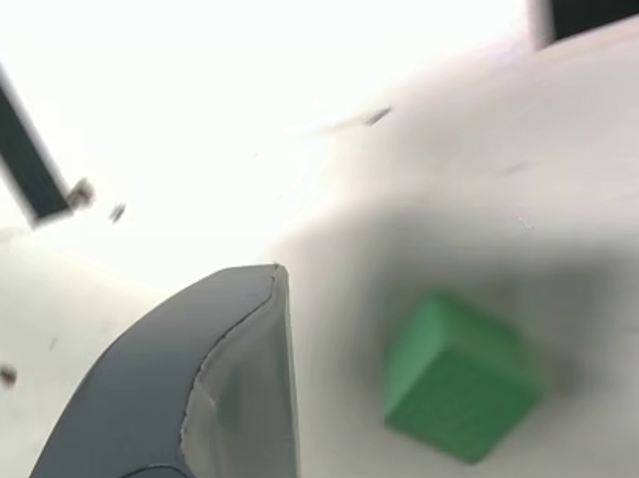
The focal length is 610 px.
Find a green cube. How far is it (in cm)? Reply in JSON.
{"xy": [463, 385], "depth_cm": 19.9}
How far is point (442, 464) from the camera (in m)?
0.28
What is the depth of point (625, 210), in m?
0.20
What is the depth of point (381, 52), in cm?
18.9
